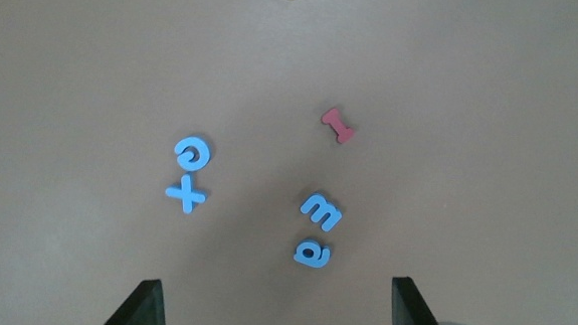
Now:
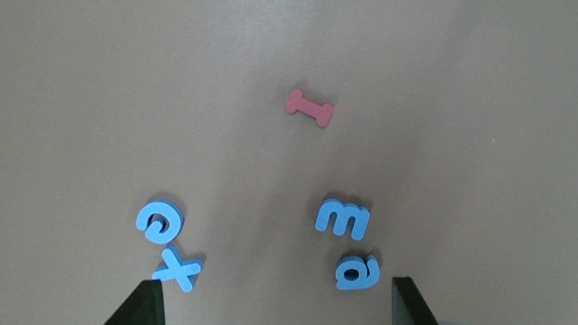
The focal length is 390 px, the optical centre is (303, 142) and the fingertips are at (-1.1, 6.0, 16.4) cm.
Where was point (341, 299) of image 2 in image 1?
[292, 268]
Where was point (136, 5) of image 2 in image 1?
out of view
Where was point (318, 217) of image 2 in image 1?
[305, 203]
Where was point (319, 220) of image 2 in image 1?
[305, 205]
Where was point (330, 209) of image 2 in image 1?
[316, 201]
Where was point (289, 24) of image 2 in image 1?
[354, 62]
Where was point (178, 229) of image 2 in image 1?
[203, 165]
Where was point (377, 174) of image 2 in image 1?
[359, 191]
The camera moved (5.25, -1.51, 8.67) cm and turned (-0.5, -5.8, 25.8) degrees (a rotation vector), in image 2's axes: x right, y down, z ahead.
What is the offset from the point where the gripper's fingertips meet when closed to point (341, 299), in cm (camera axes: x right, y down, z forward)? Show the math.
Same point in image 1: (292, 268)
Lens distortion: small
With the camera's turn undone = (292, 268) rotated by (0.5, 5.8, -25.8) degrees = (386, 249)
Shift in y = 249 - 299 = -50 px
Pixels from centre = 249 - 142 = 107 px
Depth = (focal length · move down - pixels from centre · move ahead) / shift = (390 · (-1.51) - 107 · 8.67) / (-50) = (-588.9 - 927.69) / (-50) = -1516.59 / (-50) = 30.3 cm
Right of the camera = (x - centre x) · depth / focal length = (341 - 303) · 30.3 / 390 = 3.0 cm
Down from the camera = (y - centre y) · depth / focal length = (299 - 142) · 30.3 / 390 = 12.2 cm
From the fingertips = (right, down, depth) - fingertips = (3.0, 12.2, 30.3) - (-1.1, 6.0, 16.4) = (4.1, 6.2, 13.9) cm
If I closed now, would that point be between the fingertips? no
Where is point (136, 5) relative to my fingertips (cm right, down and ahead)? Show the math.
Same point in image 1: out of view, so can't triangulate
Depth ≈ 25.9 cm
Right of the camera = (x - centre x) · depth / focal length = (136 - 303) · 25.9 / 390 = -11.1 cm
Down from the camera = (y - centre y) · depth / focal length = (5 - 142) · 25.9 / 390 = -9.1 cm
From the fingertips = (right, down, depth) - fingertips = (-11.1, -9.1, 25.9) - (-1.1, 6.0, 16.4) = (-10.0, -15.1, 9.5) cm
If I closed now, would that point be between the fingertips? no
